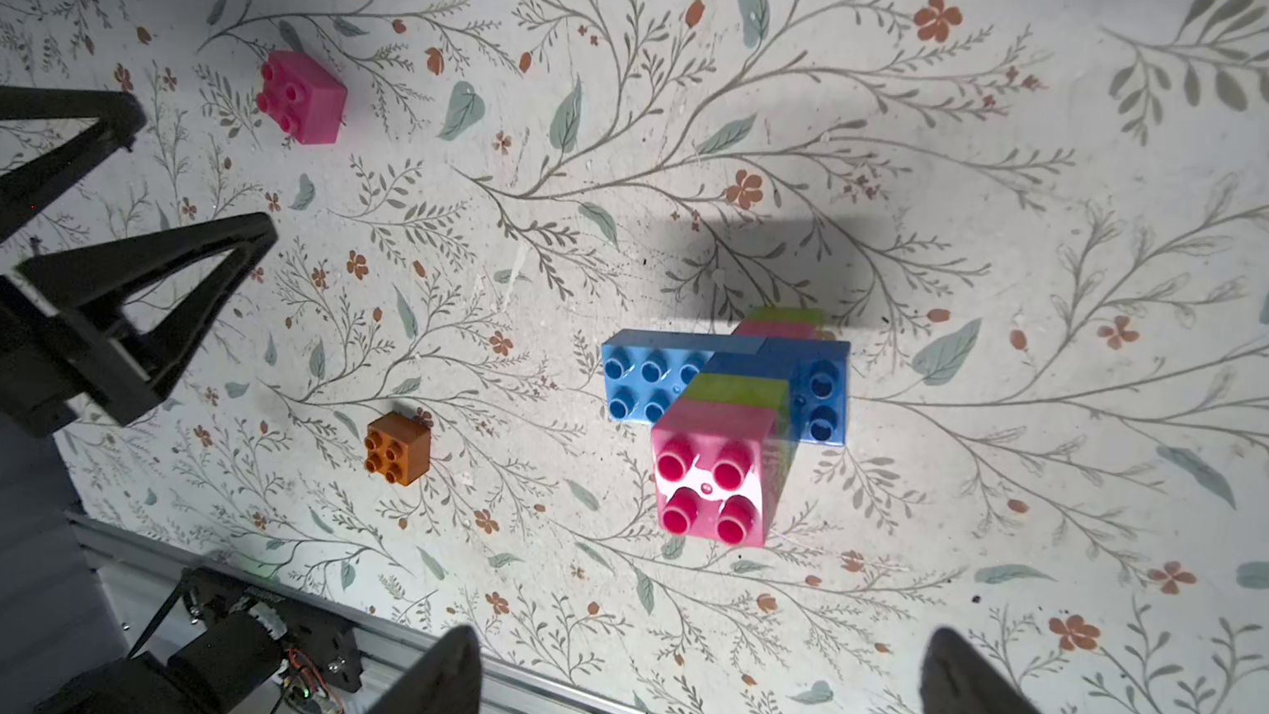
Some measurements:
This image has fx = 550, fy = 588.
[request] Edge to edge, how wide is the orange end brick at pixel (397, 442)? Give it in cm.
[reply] Roughly 3.8 centimetres.
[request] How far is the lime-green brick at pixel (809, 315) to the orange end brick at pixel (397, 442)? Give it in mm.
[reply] Roughly 263 millimetres.
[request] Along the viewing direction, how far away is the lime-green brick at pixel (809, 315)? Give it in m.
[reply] Roughly 0.249 metres.
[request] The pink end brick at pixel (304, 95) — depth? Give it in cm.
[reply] Roughly 28.0 centimetres.
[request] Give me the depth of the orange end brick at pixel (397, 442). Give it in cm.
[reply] Roughly 34.1 centimetres.
